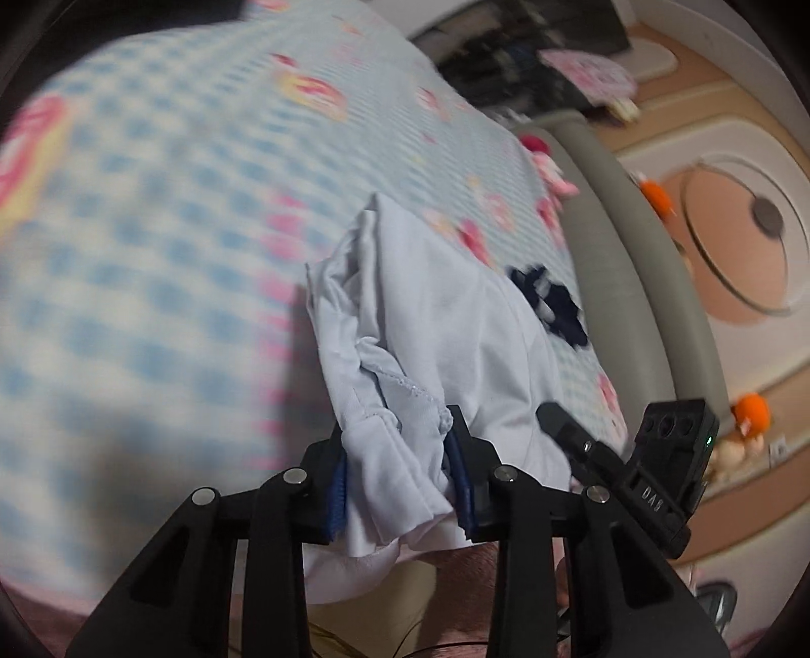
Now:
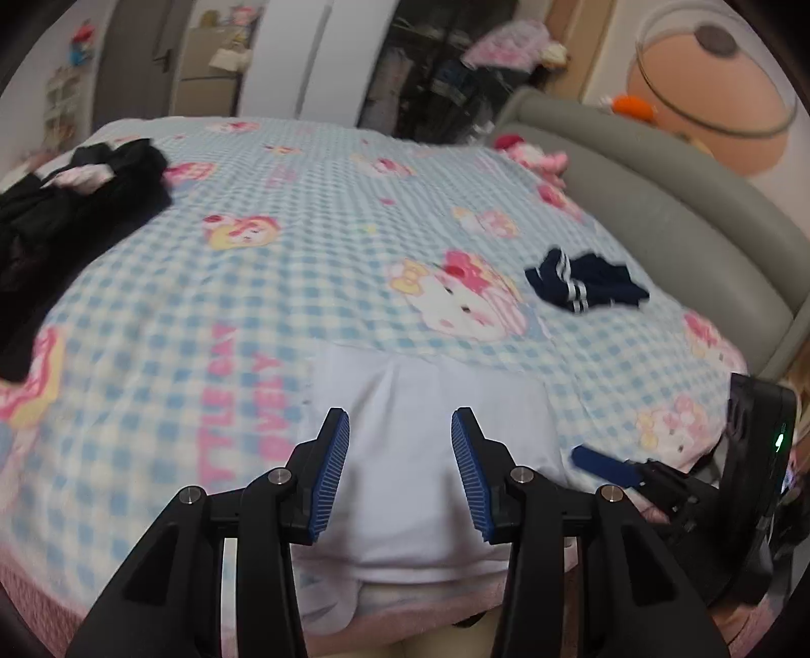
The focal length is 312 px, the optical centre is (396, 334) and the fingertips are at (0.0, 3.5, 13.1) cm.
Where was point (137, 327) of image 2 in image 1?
[182, 146]
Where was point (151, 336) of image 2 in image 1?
[200, 164]
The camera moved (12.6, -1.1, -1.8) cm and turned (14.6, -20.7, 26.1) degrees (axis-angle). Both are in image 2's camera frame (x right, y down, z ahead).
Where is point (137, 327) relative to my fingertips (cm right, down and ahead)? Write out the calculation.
In image 1: (182, 146)
Lens distortion: too large to triangulate
Estimated depth ≈ 19.7 cm
Right of the camera ≈ -22.0 cm
Down from the camera ≈ -0.6 cm
From the fingertips = (right, down, depth) − fingertips = (-22.0, -0.6, 19.7) − (0.0, 3.5, 13.1) = (-22.0, -4.1, 6.6) cm
Between the fingers? no
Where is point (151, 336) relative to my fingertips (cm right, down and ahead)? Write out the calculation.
In image 1: (200, 164)
Lens distortion: too large to triangulate
Estimated depth ≈ 20.1 cm
Right of the camera ≈ -20.4 cm
Down from the camera ≈ 0.2 cm
From the fingertips = (right, down, depth) − fingertips = (-20.4, 0.2, 20.1) − (0.0, 3.5, 13.1) = (-20.4, -3.3, 7.0) cm
Between the fingers? no
